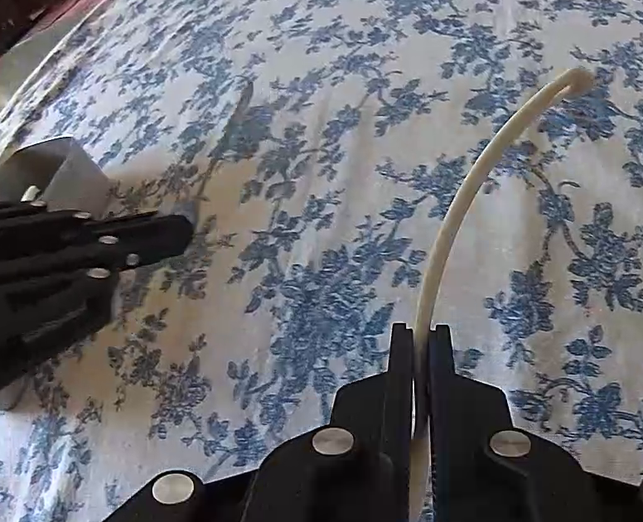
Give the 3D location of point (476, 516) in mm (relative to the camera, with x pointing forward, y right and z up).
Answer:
(67, 21, -39)

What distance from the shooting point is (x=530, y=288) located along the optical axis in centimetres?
21.5

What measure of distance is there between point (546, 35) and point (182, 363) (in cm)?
32.1

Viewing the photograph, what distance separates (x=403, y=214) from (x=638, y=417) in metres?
0.16

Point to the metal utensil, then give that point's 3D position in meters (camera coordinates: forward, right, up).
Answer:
(244, 96), at (0.397, -0.065, 0.131)

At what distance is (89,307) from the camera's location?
0.16 metres

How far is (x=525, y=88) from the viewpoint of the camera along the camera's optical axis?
0.29 m

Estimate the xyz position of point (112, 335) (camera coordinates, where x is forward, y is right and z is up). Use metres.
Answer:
(0.300, -0.133, -0.048)

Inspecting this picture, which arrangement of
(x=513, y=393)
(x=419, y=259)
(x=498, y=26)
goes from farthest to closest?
1. (x=498, y=26)
2. (x=419, y=259)
3. (x=513, y=393)

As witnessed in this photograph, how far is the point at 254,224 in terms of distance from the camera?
0.31 m

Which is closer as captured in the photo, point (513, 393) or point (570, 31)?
point (513, 393)

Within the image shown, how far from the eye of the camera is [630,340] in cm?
18.3

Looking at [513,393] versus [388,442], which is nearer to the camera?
[388,442]

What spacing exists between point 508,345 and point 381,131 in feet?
0.54

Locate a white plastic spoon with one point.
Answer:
(465, 196)

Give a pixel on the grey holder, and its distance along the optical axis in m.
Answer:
[63,171], 0.341 m

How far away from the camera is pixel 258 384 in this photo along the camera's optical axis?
24.3cm

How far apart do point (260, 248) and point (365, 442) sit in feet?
0.71

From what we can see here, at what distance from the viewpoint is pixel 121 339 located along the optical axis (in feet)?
0.97

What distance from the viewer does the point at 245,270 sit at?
0.945 ft
